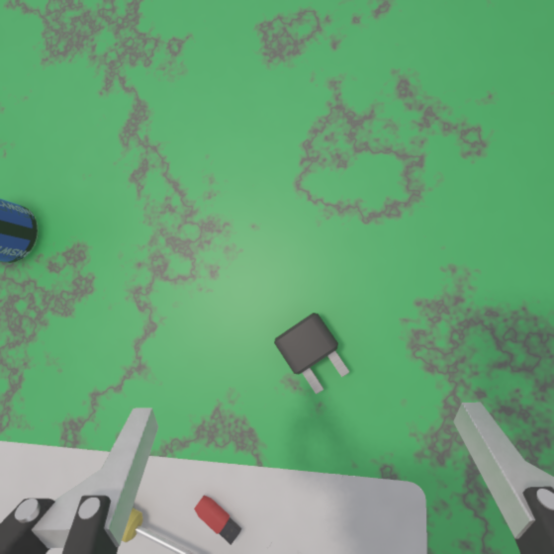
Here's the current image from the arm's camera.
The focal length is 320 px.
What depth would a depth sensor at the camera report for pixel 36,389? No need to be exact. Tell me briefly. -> The camera sees pixel 36,389 at a depth of 28 cm.
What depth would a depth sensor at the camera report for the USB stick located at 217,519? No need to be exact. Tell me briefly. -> The camera sees the USB stick located at 217,519 at a depth of 23 cm.
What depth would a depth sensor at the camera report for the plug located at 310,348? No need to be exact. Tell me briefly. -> The camera sees the plug located at 310,348 at a depth of 23 cm.
